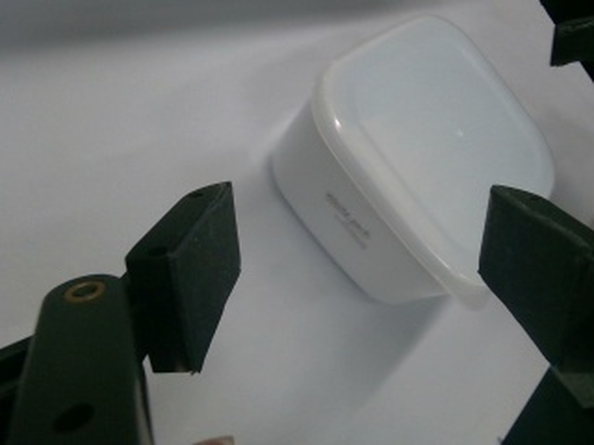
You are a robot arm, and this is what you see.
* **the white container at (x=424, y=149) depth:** 161 millimeters.
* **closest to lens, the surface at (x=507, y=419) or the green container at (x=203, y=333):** Not in this picture.
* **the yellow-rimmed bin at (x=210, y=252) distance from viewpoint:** Not in frame.
